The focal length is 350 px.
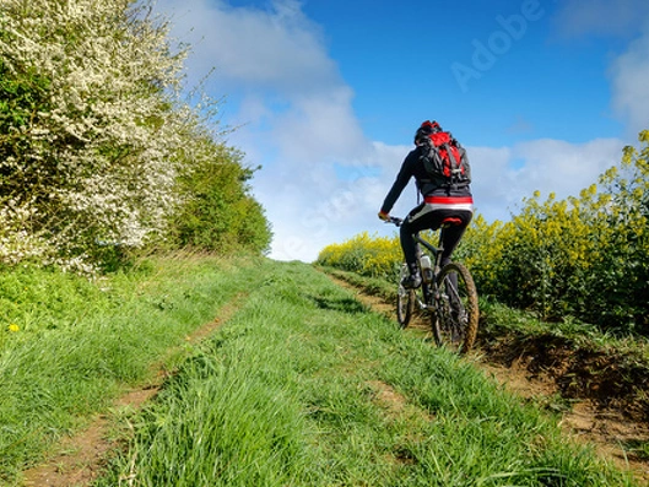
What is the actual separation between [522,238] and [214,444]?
20.3 ft

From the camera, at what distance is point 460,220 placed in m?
4.23

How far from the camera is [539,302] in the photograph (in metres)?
5.54

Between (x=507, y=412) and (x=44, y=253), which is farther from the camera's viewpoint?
(x=44, y=253)

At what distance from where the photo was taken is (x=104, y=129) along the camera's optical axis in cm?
647

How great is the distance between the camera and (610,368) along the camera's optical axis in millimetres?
3197

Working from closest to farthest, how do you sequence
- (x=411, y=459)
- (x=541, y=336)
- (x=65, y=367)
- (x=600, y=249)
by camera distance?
1. (x=411, y=459)
2. (x=65, y=367)
3. (x=541, y=336)
4. (x=600, y=249)

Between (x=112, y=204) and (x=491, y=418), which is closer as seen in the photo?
(x=491, y=418)

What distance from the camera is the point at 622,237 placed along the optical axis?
4.65 meters

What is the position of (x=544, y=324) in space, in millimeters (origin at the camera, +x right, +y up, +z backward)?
(2723, -1007, -4366)

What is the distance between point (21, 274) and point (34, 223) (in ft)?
5.70

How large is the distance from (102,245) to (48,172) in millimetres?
1750

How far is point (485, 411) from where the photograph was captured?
2.40 metres

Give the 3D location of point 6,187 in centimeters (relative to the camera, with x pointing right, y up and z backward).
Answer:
(-559, 99, -603)

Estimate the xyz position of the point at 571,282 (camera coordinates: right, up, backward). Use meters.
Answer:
(3.69, -0.59, -5.28)

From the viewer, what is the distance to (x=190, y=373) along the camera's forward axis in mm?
2700

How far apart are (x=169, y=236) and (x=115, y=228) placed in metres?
4.85

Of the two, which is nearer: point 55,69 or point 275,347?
point 275,347

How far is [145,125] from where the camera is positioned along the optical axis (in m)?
8.17

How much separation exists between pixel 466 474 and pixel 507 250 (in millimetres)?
5652

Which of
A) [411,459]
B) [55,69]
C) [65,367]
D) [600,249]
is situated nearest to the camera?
[411,459]

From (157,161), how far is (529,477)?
27.5 feet

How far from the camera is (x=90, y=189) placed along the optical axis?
6.27 metres
